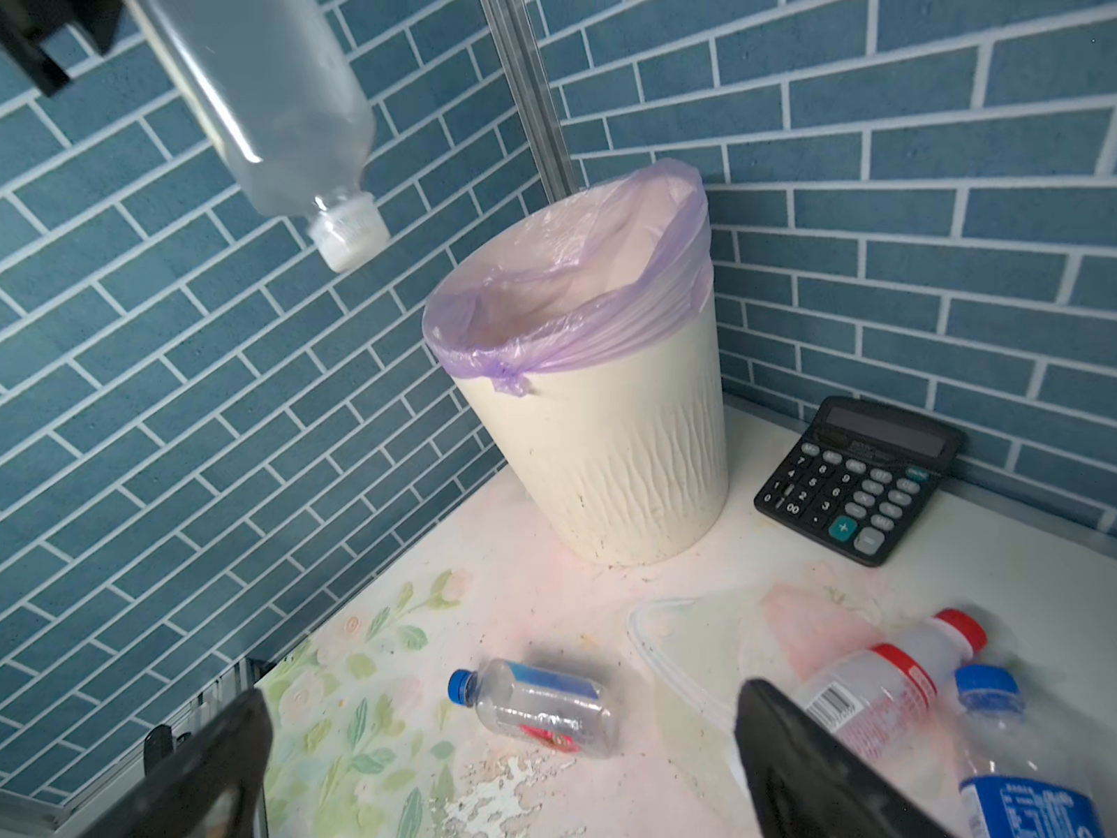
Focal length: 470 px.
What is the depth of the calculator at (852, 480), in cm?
45.2
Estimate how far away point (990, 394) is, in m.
0.394
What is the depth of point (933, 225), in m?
0.356
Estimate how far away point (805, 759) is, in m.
0.072
